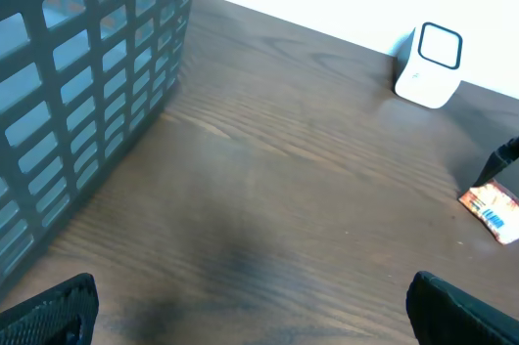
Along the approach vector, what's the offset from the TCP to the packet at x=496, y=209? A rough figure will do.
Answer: 249 mm
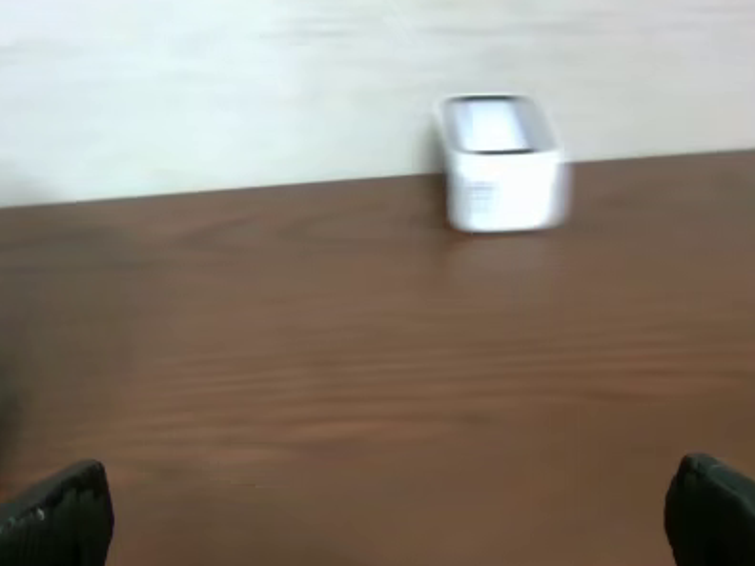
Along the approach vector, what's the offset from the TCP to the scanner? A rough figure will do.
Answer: 416 mm
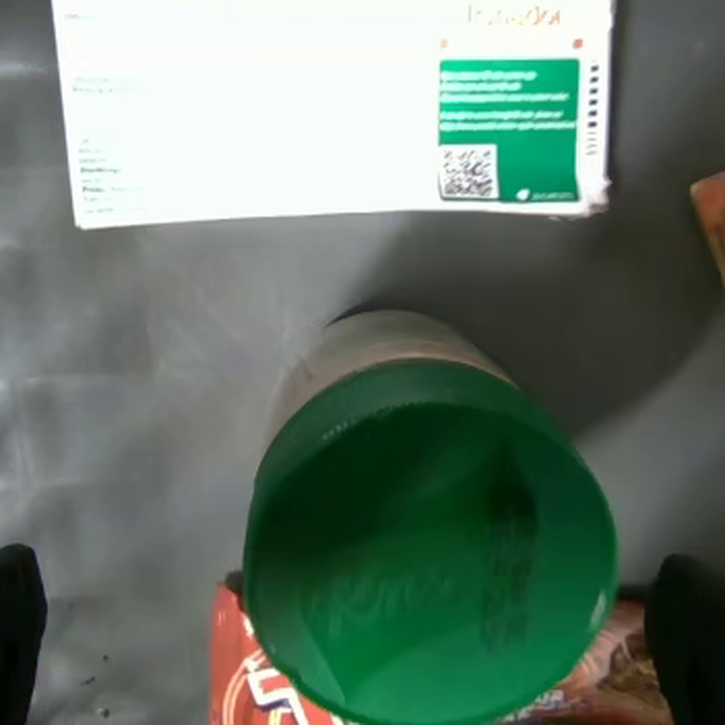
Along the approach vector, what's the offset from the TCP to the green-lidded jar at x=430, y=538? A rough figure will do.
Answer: 7 mm
